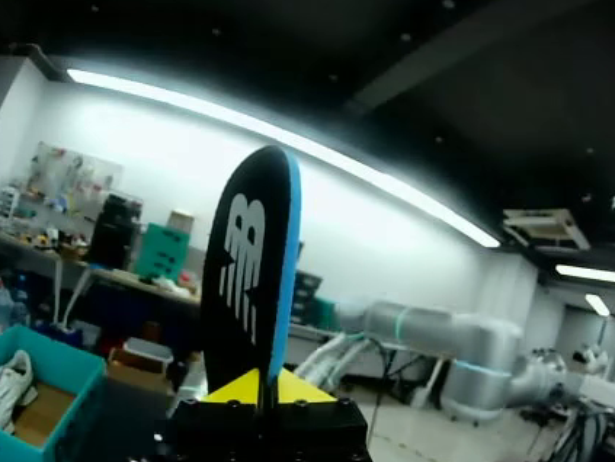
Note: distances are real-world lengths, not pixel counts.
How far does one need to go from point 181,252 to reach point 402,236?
2750 mm

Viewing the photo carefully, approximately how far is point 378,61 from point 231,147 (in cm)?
178.4

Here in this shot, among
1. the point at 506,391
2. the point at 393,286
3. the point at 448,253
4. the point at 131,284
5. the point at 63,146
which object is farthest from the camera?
the point at 448,253

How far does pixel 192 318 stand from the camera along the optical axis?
2622 millimetres

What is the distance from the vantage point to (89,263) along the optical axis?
6.819ft

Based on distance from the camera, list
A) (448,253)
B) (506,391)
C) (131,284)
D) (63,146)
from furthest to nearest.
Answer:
(448,253) → (63,146) → (131,284) → (506,391)

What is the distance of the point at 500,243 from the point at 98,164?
538.6cm

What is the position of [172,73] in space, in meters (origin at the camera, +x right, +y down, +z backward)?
(-1.309, -1.634, -2.600)

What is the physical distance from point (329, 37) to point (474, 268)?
4050 mm

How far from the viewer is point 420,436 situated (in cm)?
253.6

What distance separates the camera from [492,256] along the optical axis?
4670 mm

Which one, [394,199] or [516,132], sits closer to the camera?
[516,132]

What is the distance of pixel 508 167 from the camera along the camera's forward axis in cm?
340.4

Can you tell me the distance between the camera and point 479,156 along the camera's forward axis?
3470mm

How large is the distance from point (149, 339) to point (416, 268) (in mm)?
3375

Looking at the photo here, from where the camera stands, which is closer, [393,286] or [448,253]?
[393,286]

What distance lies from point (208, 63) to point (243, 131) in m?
0.88

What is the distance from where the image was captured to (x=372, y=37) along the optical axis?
221.1cm

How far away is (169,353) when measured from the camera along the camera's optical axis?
221.9 centimetres

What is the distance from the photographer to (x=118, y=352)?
1.87 meters

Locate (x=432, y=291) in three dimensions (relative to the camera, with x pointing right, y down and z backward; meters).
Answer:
(1.811, 0.829, -4.099)

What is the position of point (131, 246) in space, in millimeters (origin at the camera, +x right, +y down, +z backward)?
(-1582, 119, -2450)

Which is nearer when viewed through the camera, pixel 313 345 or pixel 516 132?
pixel 516 132
